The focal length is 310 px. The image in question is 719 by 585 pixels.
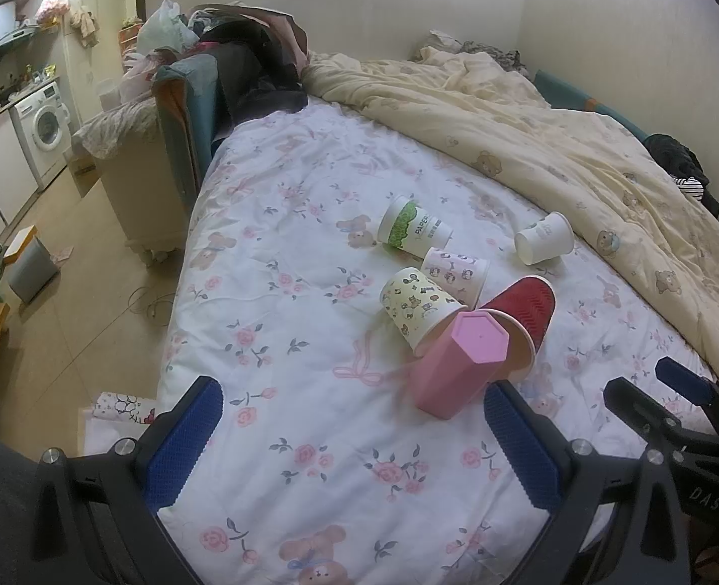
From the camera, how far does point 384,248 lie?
41.1cm

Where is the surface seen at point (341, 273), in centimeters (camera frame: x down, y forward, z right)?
(-2.3, 37.2, -2.2)

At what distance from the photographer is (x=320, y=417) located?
0.825 feet

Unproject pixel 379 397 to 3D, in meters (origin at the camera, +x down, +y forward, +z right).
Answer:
(0.096, 0.274, 0.019)

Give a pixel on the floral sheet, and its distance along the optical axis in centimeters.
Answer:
(300,251), 38.4 centimeters

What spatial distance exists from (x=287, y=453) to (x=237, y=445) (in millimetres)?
41

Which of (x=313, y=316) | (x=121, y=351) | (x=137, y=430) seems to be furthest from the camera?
(x=121, y=351)

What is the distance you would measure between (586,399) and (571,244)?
0.775ft

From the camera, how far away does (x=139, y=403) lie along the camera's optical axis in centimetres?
49.6

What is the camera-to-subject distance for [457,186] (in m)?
0.547

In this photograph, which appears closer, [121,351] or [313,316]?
[313,316]

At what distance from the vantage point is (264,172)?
19.04 inches

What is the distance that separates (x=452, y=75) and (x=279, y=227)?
3.724ft

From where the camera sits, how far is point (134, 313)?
832 mm

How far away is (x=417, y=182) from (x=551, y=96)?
49.17 inches

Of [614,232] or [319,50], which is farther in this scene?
[319,50]

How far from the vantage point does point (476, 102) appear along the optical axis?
0.751 metres

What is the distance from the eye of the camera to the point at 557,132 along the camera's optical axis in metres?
0.715
